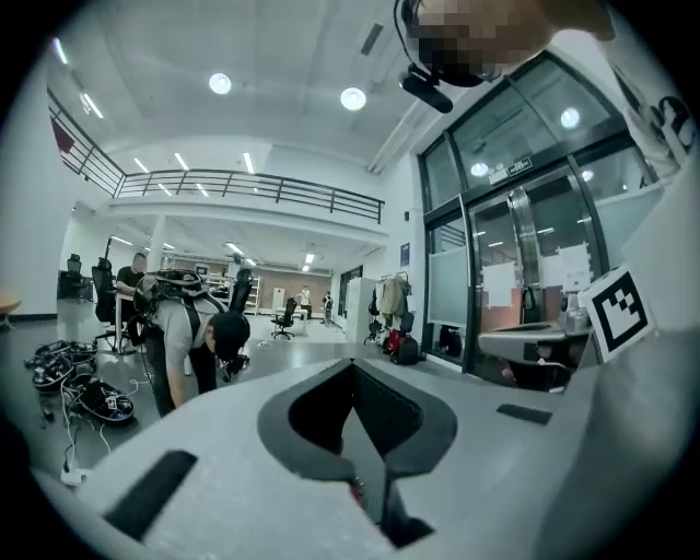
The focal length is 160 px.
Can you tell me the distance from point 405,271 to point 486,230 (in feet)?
5.21

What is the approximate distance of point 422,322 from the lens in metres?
2.92

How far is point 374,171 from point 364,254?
2.62m

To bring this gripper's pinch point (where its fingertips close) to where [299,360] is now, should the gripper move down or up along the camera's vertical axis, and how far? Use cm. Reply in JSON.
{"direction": "down", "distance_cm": 117.3}

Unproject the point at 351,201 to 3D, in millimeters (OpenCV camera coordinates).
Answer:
(53, -2014, 4070)

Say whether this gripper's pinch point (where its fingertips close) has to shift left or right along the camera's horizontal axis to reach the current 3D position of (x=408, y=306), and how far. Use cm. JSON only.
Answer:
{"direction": "right", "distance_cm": 97.6}

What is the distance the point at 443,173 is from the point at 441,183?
0.23 metres

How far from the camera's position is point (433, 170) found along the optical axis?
3.11 m

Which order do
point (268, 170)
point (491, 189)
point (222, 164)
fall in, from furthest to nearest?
1. point (222, 164)
2. point (268, 170)
3. point (491, 189)

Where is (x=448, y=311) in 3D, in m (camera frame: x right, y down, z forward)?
(1.681, 0.551, 2.517)

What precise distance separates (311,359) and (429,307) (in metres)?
2.30

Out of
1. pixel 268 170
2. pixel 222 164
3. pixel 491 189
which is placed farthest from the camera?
pixel 222 164

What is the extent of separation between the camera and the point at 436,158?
9.817 feet

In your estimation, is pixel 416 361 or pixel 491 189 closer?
pixel 491 189

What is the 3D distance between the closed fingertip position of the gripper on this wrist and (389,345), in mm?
2991

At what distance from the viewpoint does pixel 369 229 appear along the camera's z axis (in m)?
3.83

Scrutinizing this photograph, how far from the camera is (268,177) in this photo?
11.163ft

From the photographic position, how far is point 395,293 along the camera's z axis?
9.242ft

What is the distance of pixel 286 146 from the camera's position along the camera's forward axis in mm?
3637

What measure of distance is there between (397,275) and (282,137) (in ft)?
15.40

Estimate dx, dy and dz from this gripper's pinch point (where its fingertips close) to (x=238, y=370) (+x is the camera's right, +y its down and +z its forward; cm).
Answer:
(-132.0, 103.6, 148.2)

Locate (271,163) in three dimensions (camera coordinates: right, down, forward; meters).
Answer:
(-2.035, -3.023, 3.561)

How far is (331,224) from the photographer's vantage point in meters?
3.62

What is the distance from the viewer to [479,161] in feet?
6.57

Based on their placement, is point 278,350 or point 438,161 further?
point 438,161

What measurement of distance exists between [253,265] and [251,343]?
5.22 metres
